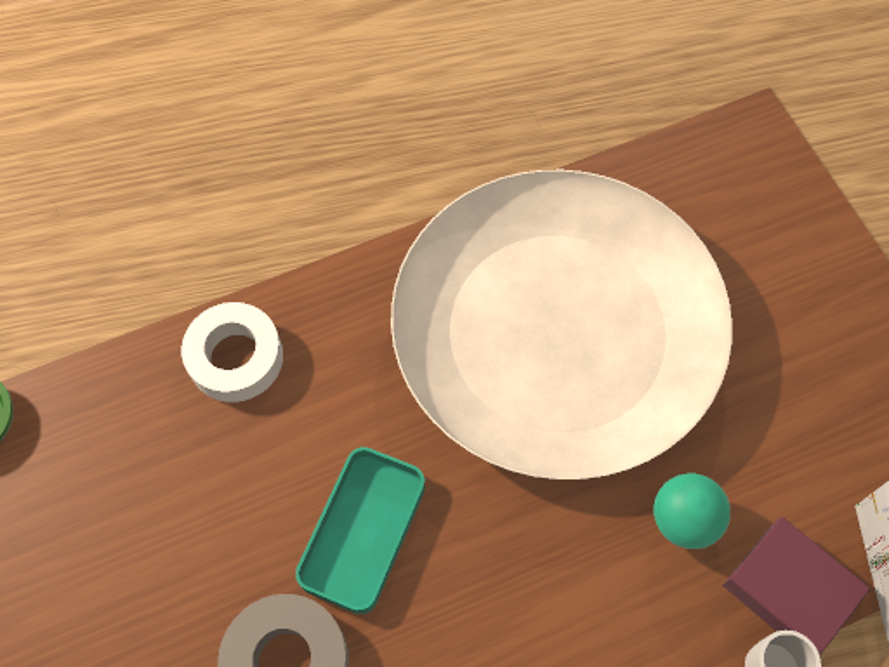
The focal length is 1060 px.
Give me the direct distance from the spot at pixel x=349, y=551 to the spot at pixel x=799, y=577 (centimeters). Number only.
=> 25.5
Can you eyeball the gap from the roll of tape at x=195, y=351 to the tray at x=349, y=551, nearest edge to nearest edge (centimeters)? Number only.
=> 7.2
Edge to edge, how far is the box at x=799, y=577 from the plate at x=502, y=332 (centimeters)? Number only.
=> 7.0
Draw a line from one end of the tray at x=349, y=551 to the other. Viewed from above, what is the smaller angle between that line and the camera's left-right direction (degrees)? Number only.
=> 68
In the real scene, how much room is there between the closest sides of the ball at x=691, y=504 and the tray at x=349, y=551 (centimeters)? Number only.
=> 13.3
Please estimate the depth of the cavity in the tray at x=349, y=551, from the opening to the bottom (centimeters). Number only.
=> 1.3
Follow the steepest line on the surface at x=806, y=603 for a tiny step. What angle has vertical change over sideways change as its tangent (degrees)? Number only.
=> 0
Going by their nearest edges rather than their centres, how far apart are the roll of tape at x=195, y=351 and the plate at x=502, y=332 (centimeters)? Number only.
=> 7.1
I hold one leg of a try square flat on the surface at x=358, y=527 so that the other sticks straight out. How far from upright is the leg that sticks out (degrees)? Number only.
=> 0
